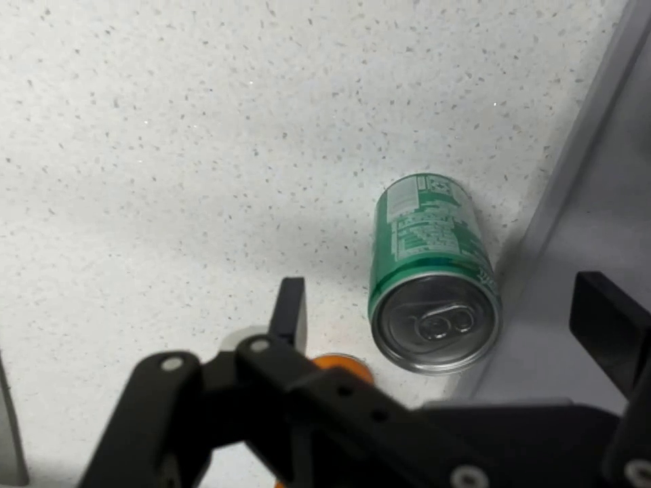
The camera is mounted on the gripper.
Point (x=620, y=365) is how far from the camera? [mm]
130 mm
The green can at (x=426, y=227) — depth? [mm]
219 mm
Is point (x=436, y=327) out past 100 mm from the camera? (Y/N)
Y
what depth is point (x=601, y=287) at
[mm]
142 mm
Depth of point (x=268, y=261) minus depth of point (x=434, y=46)? [mm]
77 mm
